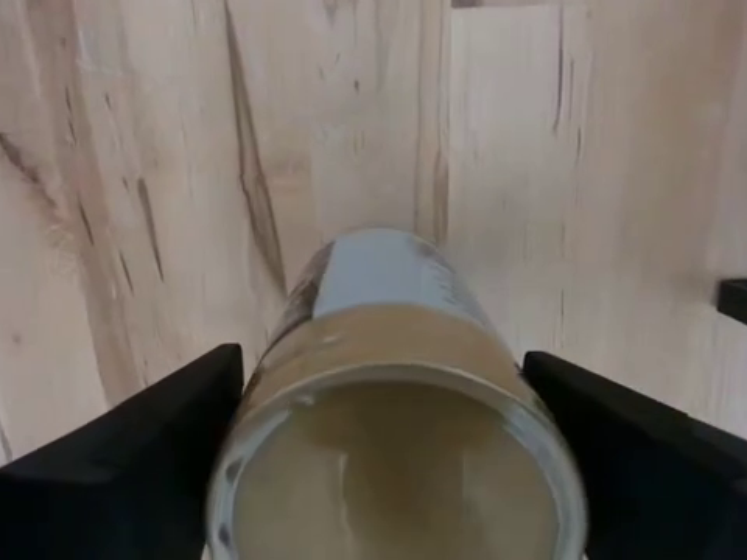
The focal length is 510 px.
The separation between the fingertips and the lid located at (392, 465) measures 35 millimeters.
